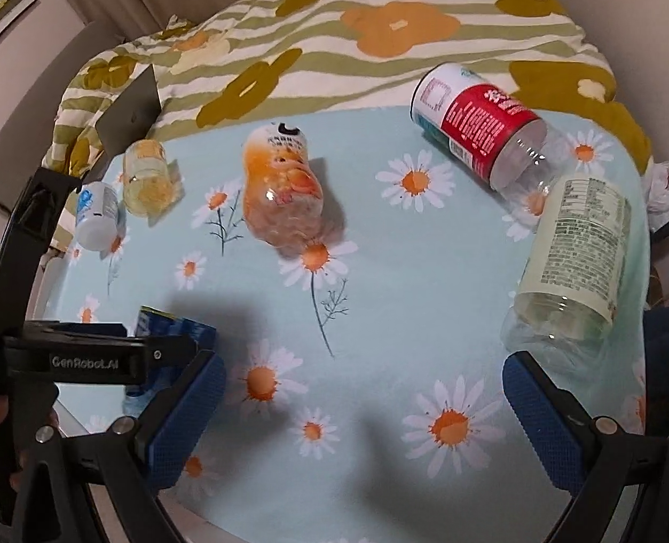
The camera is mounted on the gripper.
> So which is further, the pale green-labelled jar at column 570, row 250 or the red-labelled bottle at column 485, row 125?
the red-labelled bottle
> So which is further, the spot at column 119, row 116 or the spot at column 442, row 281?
the spot at column 119, row 116
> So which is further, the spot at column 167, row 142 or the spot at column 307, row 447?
the spot at column 167, row 142
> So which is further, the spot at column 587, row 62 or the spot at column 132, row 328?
the spot at column 587, row 62
